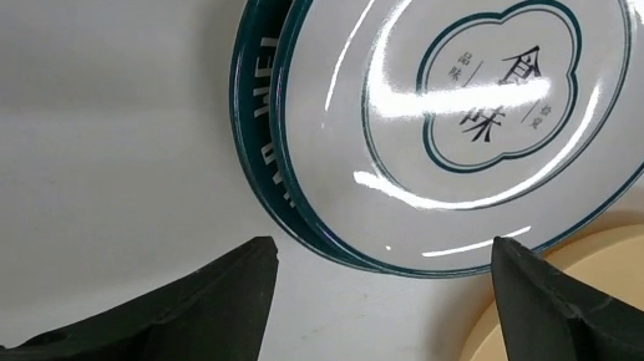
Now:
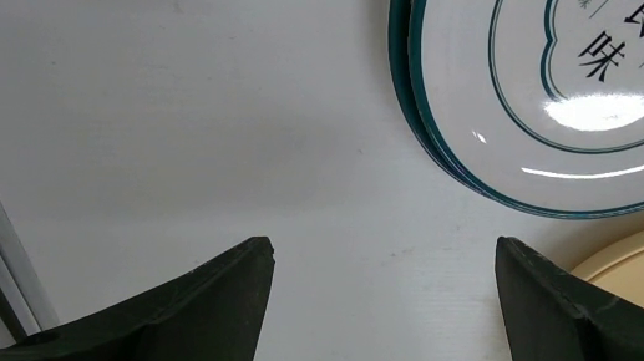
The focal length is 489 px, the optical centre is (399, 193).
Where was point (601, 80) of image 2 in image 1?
[486, 141]
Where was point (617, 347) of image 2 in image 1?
on the gripper
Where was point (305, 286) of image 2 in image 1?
out of view
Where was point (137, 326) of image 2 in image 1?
on the gripper
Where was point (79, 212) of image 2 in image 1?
out of view
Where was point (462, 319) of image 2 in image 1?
out of view
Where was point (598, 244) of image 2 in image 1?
hidden
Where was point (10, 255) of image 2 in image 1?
out of view
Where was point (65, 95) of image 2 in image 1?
out of view
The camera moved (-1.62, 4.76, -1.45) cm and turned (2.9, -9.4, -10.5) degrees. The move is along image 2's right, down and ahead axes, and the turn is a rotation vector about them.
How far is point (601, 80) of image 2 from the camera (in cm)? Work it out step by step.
Same point in image 1: (486, 141)
Lens distortion: small
With the camera's turn undone = (486, 141) rotated by (-2.9, 9.4, 10.5) degrees = (577, 189)
Disparity in y = 189 - 80 = 109 px
Pixels from centre = 189 - 193 = -4 px
Depth = (focal length · move down - pixels from centre · move ahead) / disparity = (489 · 4.76 - (-4) · (-1.45)) / 109 = (2327.64 - 5.8) / 109 = 2321.84 / 109 = 21.3 cm
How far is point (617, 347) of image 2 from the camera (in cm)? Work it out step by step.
Same point in image 1: it moves with the camera, so can't triangulate
Depth by eye ≈ 6.6 cm
